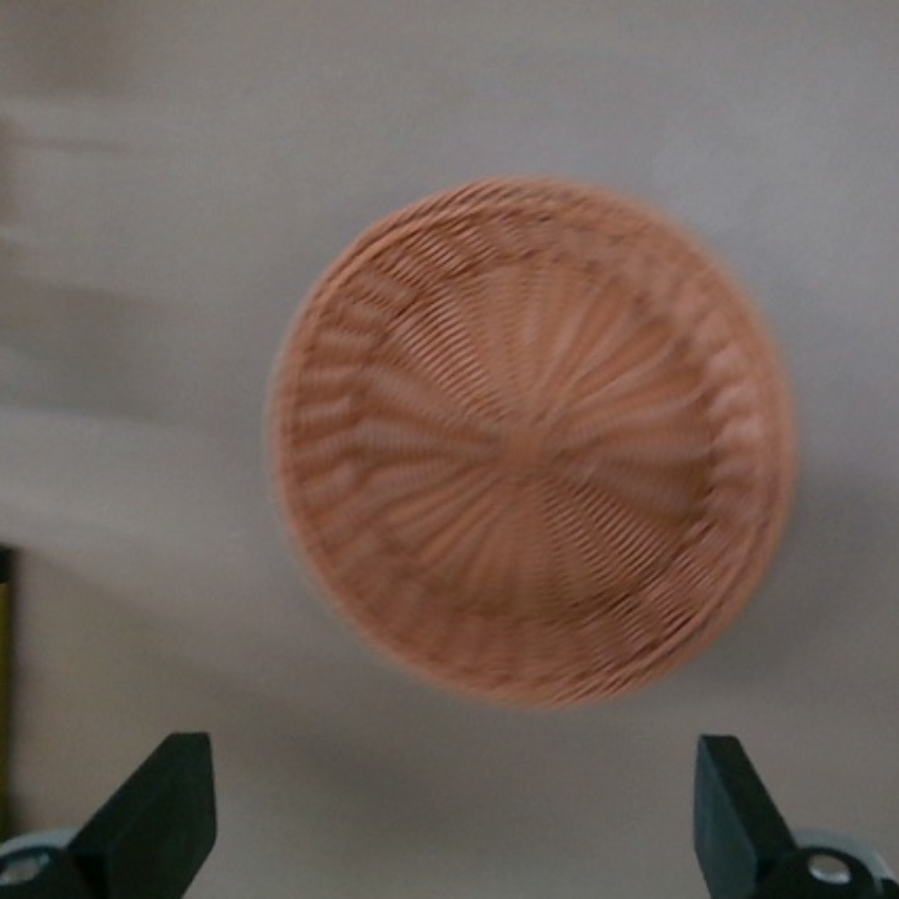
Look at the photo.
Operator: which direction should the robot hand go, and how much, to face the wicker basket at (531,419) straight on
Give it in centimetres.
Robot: 2.0 centimetres right, 3.6 centimetres up
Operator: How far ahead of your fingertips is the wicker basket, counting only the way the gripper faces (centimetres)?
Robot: 33.6 centimetres
